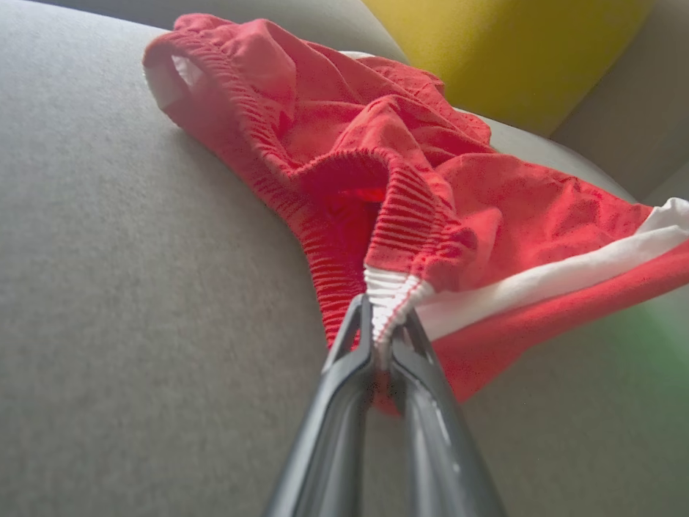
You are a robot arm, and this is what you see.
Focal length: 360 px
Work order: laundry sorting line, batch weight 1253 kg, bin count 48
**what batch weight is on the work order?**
1253 kg

**So how far away from us is the spot at pixel (23, 111) in this picture in cm? No need to be exact.**
15

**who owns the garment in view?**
Can't tell who owns it from a photo.

**How far back from the lens is the elastic waistband at pixel (392, 288) in cm? No need to be exact.**
10

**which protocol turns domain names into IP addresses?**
DNS

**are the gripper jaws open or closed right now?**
They're closed on a bit of the fabric.

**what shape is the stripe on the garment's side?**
long narrow band

